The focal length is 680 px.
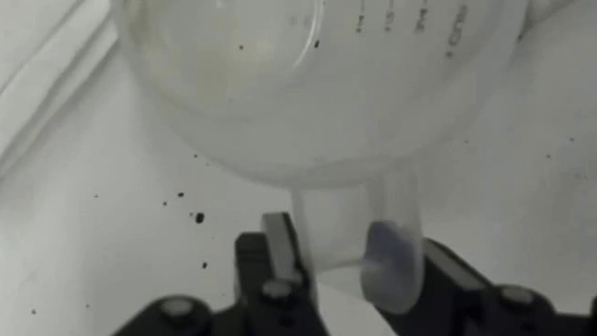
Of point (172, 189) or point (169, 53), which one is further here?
point (172, 189)

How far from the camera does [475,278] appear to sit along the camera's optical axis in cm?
14.1

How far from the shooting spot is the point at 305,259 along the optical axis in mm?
158

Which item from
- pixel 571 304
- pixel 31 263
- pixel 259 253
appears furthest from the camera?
pixel 571 304

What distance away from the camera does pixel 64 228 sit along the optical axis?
0.225 meters

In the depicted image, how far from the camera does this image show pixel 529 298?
0.134 m

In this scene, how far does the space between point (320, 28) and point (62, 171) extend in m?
0.096

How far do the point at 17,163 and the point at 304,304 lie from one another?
13.1 cm

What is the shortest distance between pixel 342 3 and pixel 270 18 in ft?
0.074

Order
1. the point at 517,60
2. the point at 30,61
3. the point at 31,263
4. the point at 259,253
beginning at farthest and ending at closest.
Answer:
1. the point at 517,60
2. the point at 31,263
3. the point at 30,61
4. the point at 259,253

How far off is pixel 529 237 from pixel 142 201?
0.151m

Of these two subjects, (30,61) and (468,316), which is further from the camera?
(30,61)

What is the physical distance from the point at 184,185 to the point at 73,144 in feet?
0.135

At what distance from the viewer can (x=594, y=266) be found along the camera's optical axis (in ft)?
0.923

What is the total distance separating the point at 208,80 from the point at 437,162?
0.101 metres

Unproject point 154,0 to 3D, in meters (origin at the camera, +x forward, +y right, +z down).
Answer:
(0.198, -0.043, -0.050)

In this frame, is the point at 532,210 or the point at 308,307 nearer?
the point at 308,307

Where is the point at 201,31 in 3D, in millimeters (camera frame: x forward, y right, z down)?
(205, -30, -41)

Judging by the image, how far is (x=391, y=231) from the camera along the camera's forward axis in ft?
0.525

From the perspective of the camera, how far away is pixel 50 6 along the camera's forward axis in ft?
0.640

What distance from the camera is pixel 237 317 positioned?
0.419 ft

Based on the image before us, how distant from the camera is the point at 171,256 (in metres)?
0.242

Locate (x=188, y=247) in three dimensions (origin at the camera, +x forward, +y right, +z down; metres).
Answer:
(0.243, -0.040, 0.029)
